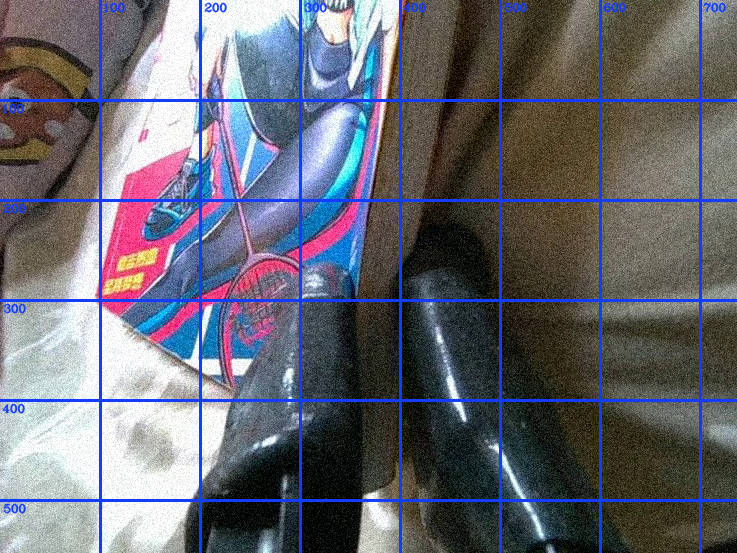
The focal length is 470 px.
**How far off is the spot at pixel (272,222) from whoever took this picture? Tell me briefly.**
It's about 5 inches away.

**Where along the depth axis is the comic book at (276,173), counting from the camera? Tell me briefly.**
It's 5 inches away.

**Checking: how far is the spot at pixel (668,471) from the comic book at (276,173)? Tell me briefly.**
The distance is about 4 inches.

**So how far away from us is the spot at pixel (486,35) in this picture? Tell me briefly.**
About 3 inches.

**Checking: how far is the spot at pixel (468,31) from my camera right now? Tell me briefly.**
That's 3 inches.

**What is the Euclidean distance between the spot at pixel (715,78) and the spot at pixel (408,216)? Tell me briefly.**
Just about 2 inches.

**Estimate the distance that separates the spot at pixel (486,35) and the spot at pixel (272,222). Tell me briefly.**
Just about 3 inches.

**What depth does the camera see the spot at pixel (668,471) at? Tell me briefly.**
3 inches.

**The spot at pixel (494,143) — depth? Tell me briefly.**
Approximately 3 inches.

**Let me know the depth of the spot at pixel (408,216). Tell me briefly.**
It's roughly 4 inches from the lens.

